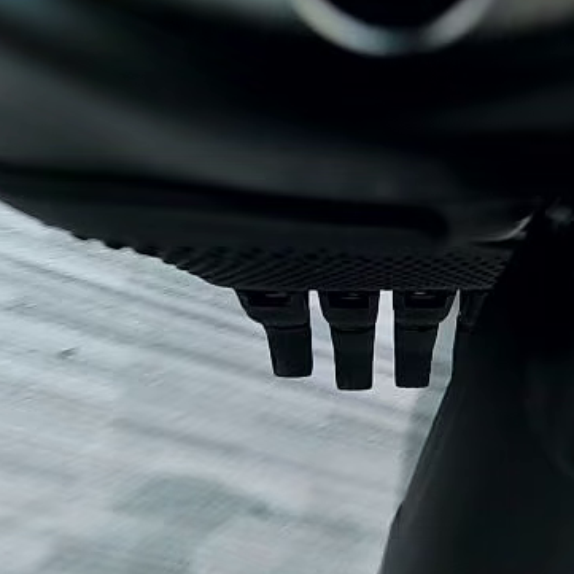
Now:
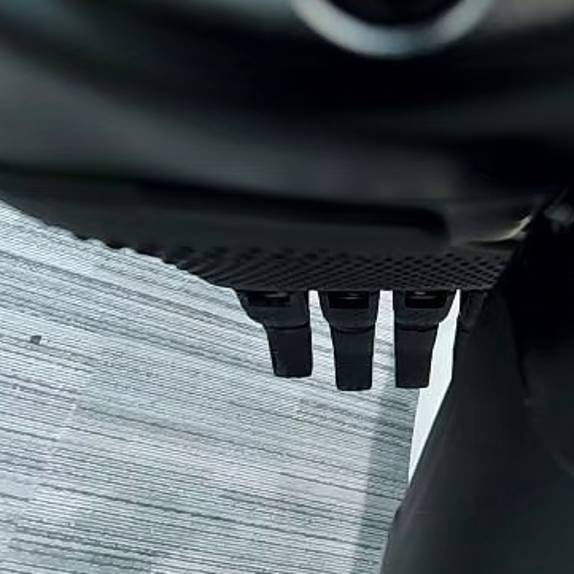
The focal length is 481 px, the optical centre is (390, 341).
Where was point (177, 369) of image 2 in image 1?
[206, 383]
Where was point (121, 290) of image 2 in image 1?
[149, 304]
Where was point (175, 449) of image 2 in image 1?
[205, 463]
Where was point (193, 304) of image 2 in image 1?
[219, 318]
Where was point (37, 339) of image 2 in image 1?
[68, 353]
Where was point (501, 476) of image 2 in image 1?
on the gripper
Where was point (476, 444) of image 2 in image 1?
on the gripper
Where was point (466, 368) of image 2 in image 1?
on the gripper
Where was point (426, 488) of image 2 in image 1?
on the gripper
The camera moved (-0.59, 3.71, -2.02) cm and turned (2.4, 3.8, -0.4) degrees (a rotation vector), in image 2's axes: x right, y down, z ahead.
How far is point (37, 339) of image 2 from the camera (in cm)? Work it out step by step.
In image 1: (68, 353)
Lens distortion: small
Corrected for the turn = (68, 353) rotated by (-2.4, -3.8, 0.4) degrees = (19, 372)
Parallax in y = 372 - 339 = 33 px
Pixels from centre = 372 - 341 = 31 px
Depth = (focal length · move down - pixels from centre · move ahead) / parallax = (481 · 3.71 - 31 · (-2.02)) / 33 = (1784.51 - (-62.62)) / 33 = 1847.13 / 33 = 56.0 cm
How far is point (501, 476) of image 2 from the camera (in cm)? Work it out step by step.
In image 1: it moves with the camera, so can't triangulate
Depth by eye ≈ 6.0 cm
